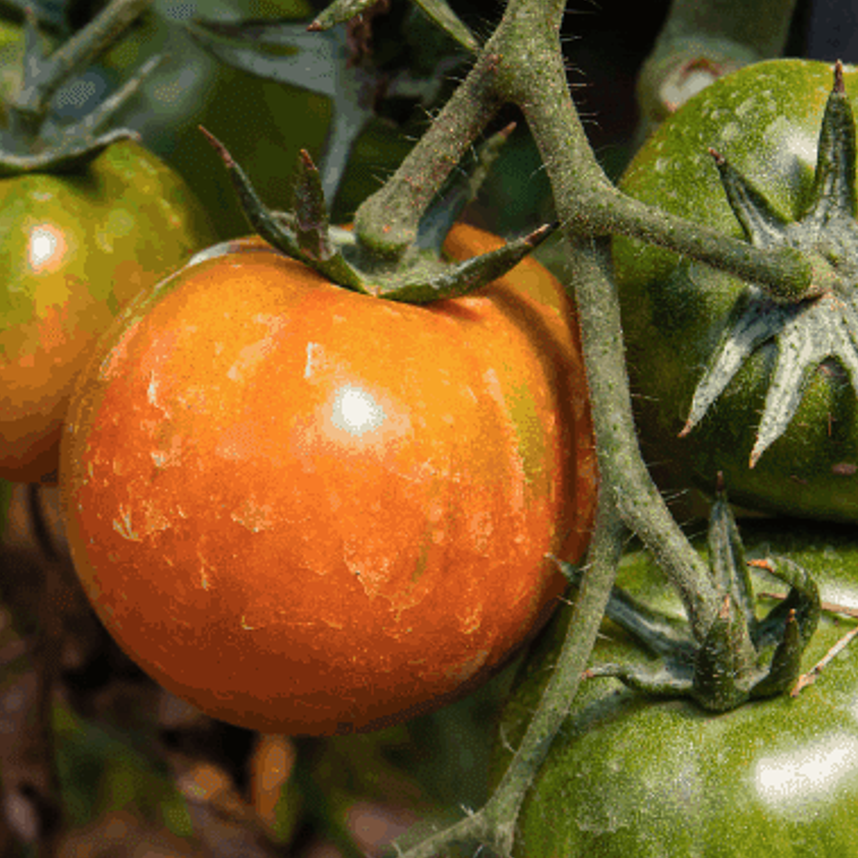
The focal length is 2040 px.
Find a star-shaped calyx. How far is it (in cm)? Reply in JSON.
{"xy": [829, 309], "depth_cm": 21.8}
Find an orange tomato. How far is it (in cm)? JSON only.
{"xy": [327, 485], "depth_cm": 22.6}
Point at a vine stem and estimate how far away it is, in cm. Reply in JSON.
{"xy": [496, 807], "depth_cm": 23.1}
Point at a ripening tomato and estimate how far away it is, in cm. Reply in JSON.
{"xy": [784, 820], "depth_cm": 22.5}
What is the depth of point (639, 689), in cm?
23.3
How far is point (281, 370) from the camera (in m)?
0.229
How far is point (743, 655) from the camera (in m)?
0.224
